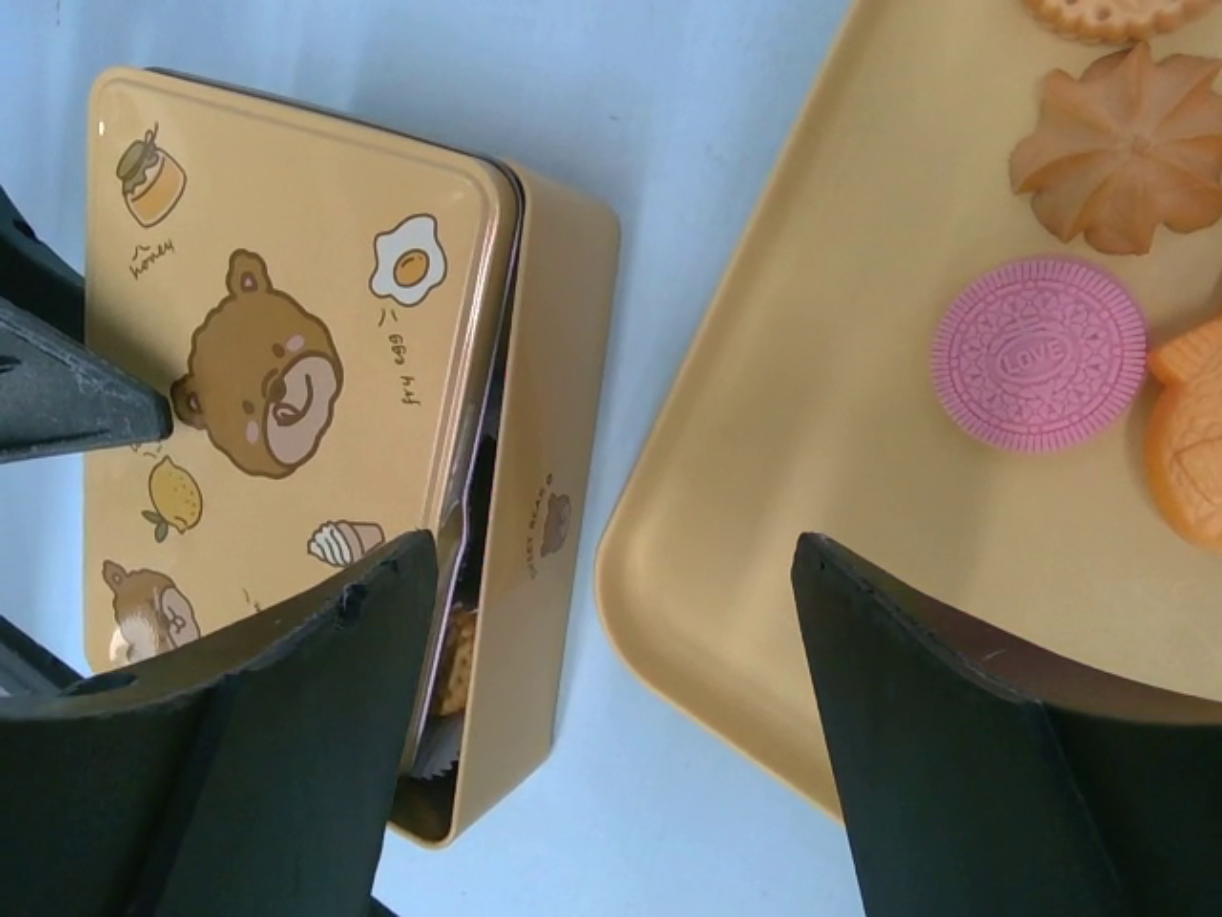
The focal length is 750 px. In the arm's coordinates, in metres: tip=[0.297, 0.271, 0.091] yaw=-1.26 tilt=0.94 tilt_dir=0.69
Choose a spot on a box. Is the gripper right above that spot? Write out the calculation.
Box: pixel (545, 478)
Spot straight below the gripper: (730, 512)
Error right in the picture ≈ -0.043 m
Error up in the picture ≈ 0.011 m
Picture right, in the arm's axes = (cos(yaw), sin(yaw)) = (cos(-1.26), sin(-1.26)) = (0.306, -0.952)
Picture up, in the arm's axes = (-sin(yaw), cos(yaw)) = (0.952, 0.306)
Move = error right × picture right + error up × picture up = -0.043 × (0.306, -0.952) + 0.011 × (0.952, 0.306) = (-0.003, 0.044) m
New position = tip + move = (0.297, 0.271) + (-0.003, 0.044) = (0.294, 0.315) m
Length of the move = √((-0.003)² + 0.044²) = 0.044 m
Lined up (within 0.02 m)? 0.044 ≥ 0.02, so no
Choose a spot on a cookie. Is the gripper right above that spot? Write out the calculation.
Cookie: pixel (455, 660)
Spot straight below the gripper: (730, 512)
Error right in the picture ≈ -0.059 m
Error up in the picture ≈ -0.036 m
Picture right, in the arm's axes = (cos(yaw), sin(yaw)) = (cos(-1.26), sin(-1.26)) = (0.306, -0.952)
Picture up, in the arm's axes = (-sin(yaw), cos(yaw)) = (0.952, 0.306)
Move = error right × picture right + error up × picture up = -0.059 × (0.306, -0.952) + (-0.036) × (0.952, 0.306) = (-0.052, 0.045) m
New position = tip + move = (0.297, 0.271) + (-0.052, 0.045) = (0.245, 0.316) m
Length of the move = √((-0.052)² + 0.045²) = 0.069 m
Lined up (within 0.02 m)? 0.069 ≥ 0.02, so no
